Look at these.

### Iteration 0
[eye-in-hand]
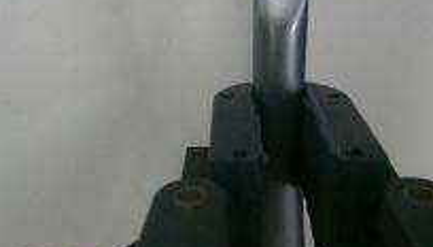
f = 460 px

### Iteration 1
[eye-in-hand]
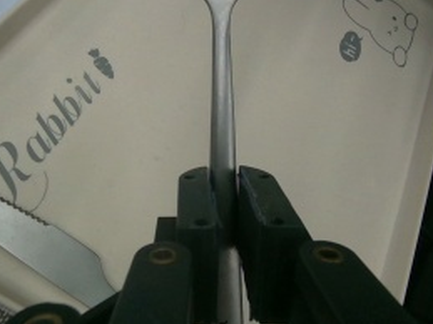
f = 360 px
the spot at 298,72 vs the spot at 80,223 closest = the spot at 80,223
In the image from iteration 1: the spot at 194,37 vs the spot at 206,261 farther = the spot at 194,37
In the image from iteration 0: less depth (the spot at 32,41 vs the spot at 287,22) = the spot at 287,22
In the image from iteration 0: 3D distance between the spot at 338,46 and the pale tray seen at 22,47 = 9.8 centimetres
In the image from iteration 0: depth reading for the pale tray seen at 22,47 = 12.8 centimetres
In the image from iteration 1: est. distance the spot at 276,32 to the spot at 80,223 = 18.9 centimetres
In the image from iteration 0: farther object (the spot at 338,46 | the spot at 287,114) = the spot at 338,46
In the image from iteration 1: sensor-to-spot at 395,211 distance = 25.4 centimetres
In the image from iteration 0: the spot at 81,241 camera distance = 13.0 centimetres
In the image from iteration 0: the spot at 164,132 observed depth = 13.7 centimetres
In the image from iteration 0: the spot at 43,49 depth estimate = 12.9 centimetres
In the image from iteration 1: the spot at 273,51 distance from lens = 25.8 centimetres
